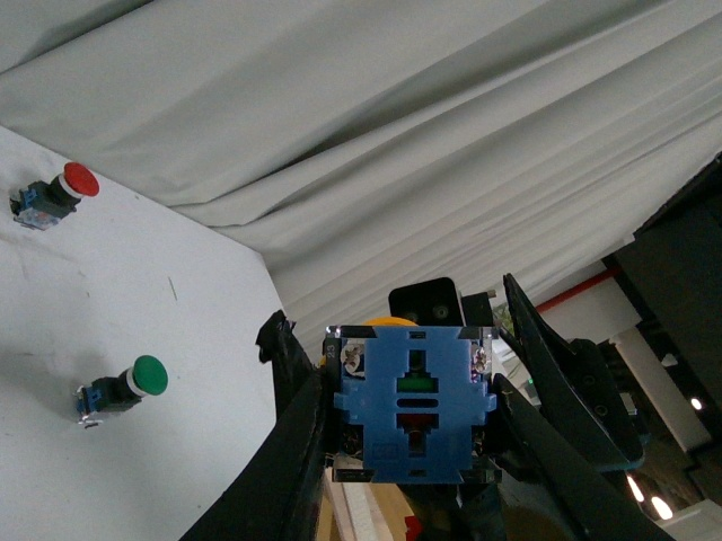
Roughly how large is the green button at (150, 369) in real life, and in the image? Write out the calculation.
True size ≈ 3.3 cm
Endpoints: (150, 356), (150, 393)
Apparent size = 393 - 356 = 37 px
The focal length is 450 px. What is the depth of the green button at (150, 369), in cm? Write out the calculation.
Depth = focal length · true size / apparent size = 450 · 3.3 / 37 = 40.1 cm
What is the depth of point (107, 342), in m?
0.468
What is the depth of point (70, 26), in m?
0.403
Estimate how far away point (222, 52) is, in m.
0.485
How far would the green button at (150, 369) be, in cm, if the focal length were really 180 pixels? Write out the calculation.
Depth = focal length · true size / apparent size = 180 · 3.3 / 37 = 16.1 cm
